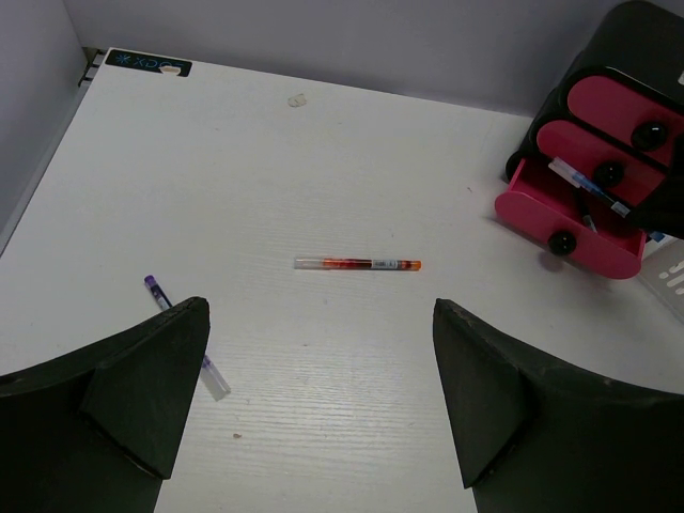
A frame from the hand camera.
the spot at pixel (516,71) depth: 607 millimeters
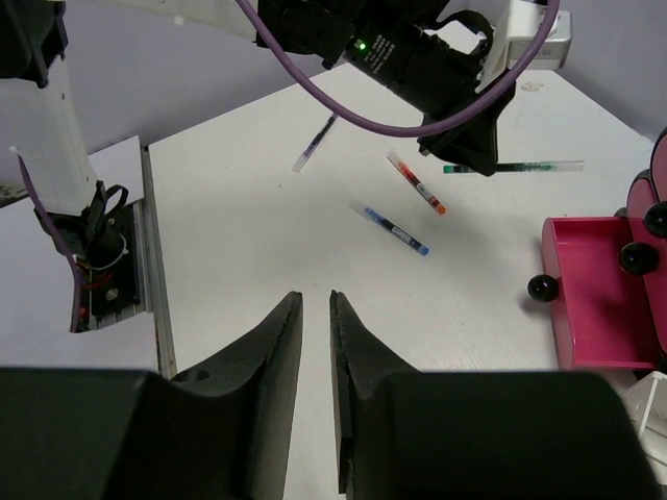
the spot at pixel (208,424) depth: 48 millimeters
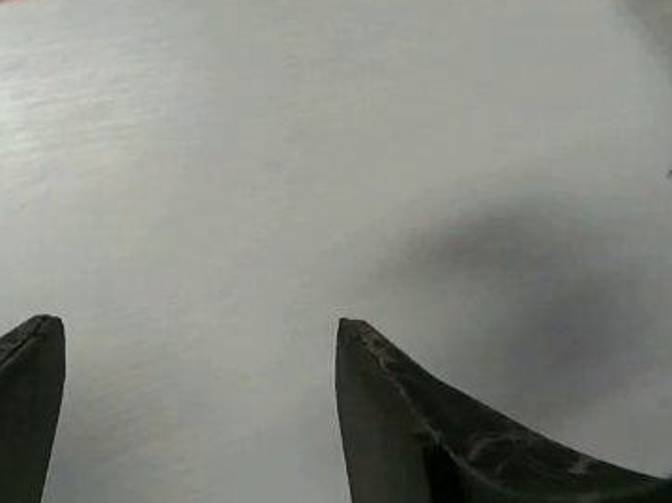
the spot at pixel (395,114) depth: 371 millimeters
